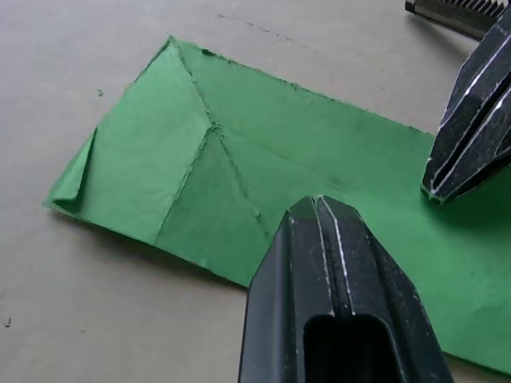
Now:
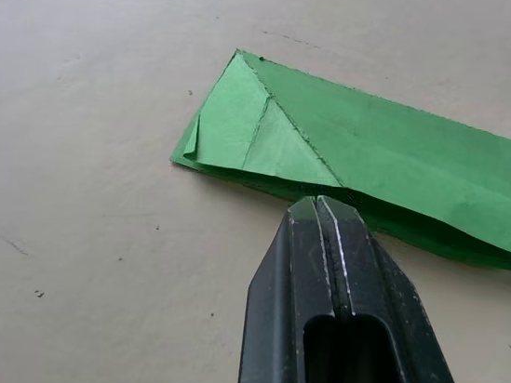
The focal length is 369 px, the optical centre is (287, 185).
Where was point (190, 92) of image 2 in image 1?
[100, 92]
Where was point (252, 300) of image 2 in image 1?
on the gripper
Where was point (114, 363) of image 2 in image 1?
out of view
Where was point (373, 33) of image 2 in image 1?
[367, 28]
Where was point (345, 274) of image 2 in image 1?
on the gripper
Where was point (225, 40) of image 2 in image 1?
[162, 22]
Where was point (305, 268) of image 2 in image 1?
on the gripper
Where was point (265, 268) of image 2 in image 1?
on the gripper
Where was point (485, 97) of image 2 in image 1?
hidden
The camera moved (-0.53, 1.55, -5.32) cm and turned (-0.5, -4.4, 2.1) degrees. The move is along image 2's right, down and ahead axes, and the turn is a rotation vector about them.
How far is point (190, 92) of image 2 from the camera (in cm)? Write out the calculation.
Same point in image 1: (100, 92)
Lens distortion: small
Corrected for the turn = (100, 92) rotated by (0.5, 4.4, -2.1) degrees = (131, 98)
Disparity in x = 131 - 190 = -59 px
Pixels from centre = 131 - 287 = -156 px
Depth = (focal length × move right - pixels from centre × move ahead) / disparity = (369 × (-0.53) - (-156) × (-5.32)) / (-59) = (-195.57 - 829.92) / (-59) = -1025.49 / (-59) = 17.4 cm
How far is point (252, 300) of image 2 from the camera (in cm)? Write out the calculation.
Same point in image 1: it moves with the camera, so can't triangulate
Depth ≈ 6.4 cm
